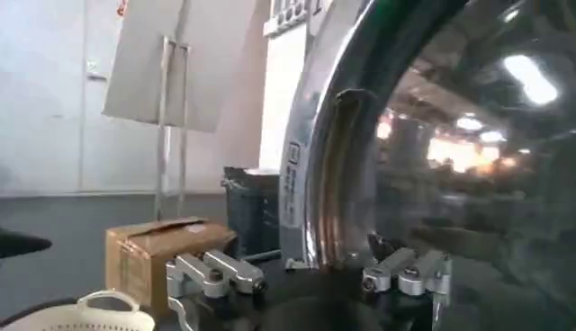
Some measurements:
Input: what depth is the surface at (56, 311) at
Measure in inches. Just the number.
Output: 24.3
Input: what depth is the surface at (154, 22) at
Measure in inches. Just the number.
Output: 55.3
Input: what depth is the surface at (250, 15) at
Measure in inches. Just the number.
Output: 68.8
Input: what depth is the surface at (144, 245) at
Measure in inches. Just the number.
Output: 40.1
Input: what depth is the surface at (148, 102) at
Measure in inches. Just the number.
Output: 60.1
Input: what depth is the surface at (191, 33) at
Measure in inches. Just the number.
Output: 61.5
